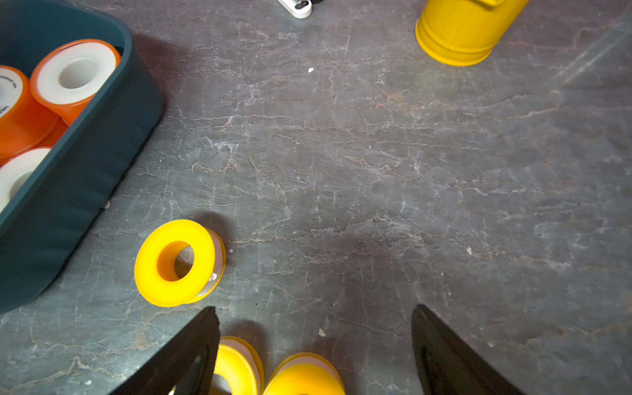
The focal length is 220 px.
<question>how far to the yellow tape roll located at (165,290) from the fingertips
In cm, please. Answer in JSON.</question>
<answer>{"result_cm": 12.2}</answer>
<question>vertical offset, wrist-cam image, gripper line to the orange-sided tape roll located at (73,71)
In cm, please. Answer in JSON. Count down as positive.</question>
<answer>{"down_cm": -9.0}</answer>
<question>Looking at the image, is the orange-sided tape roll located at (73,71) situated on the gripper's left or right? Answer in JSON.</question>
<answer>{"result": "left"}</answer>
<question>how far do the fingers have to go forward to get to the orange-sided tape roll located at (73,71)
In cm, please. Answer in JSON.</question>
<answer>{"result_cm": 15.0}</answer>
